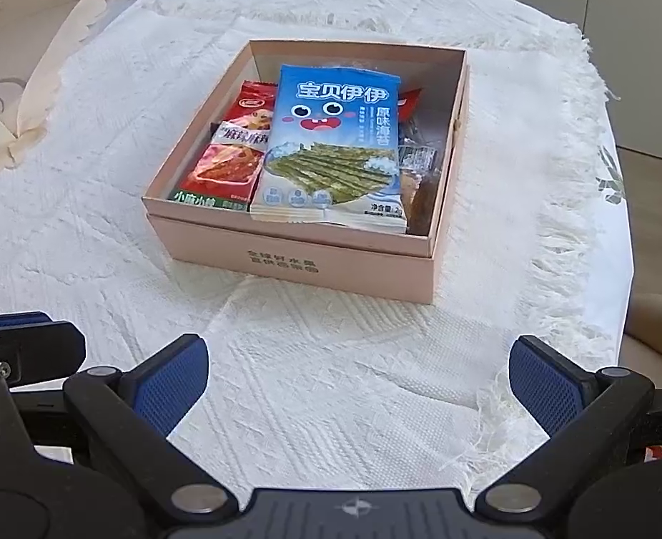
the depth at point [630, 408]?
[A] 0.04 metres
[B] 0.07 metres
B
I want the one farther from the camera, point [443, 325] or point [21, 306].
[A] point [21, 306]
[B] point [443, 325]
A
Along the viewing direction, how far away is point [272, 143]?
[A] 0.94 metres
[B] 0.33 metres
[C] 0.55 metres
B
